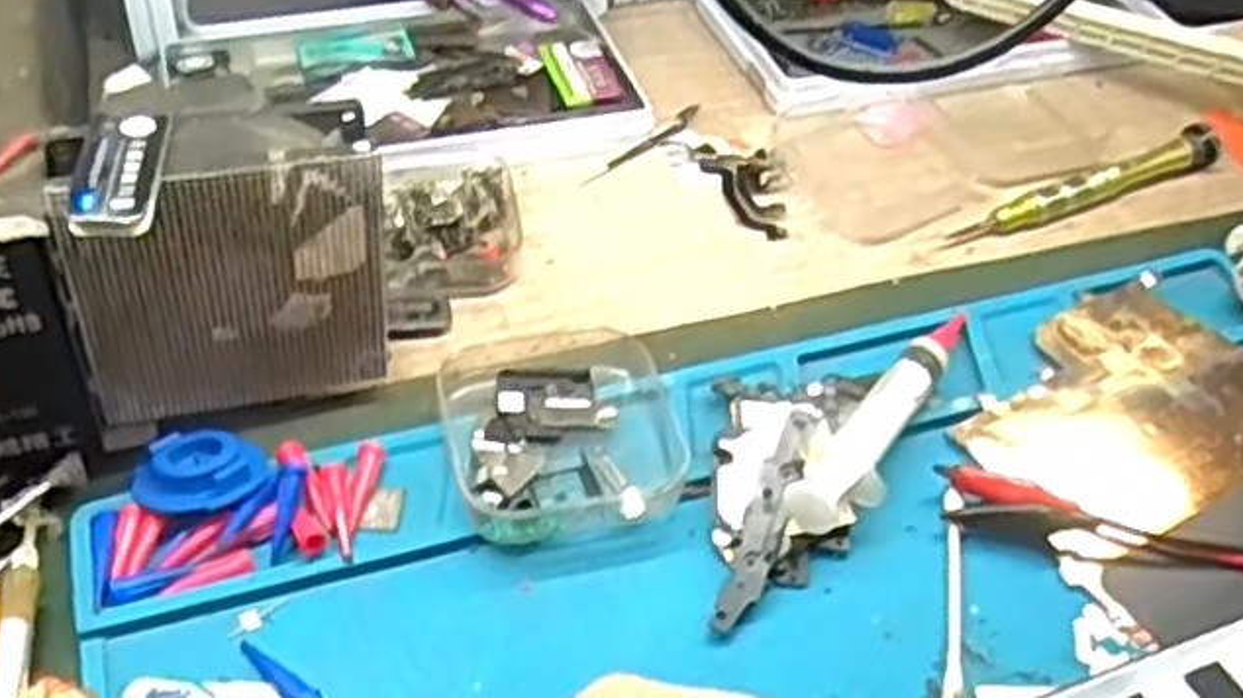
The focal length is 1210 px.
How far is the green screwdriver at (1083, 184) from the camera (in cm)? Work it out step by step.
Opposite edges: (946, 246), (1215, 138)
Physical size across the view ~ 10.7 cm
Size in the image = sqrt((1215 - 946)**2 + (246 - 138)**2) = 290 px
Depth = focal length * physical size / size in the image = 1210 * 10.7 / 290 = 44.6 cm
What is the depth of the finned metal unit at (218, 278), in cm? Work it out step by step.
Opposite edges: (49, 242), (382, 242)
Physical size across the view ~ 8.9 cm
Size in the image = 382 - 49 = 333 px
Depth = focal length * physical size / size in the image = 1210 * 8.9 / 333 = 32.3 cm
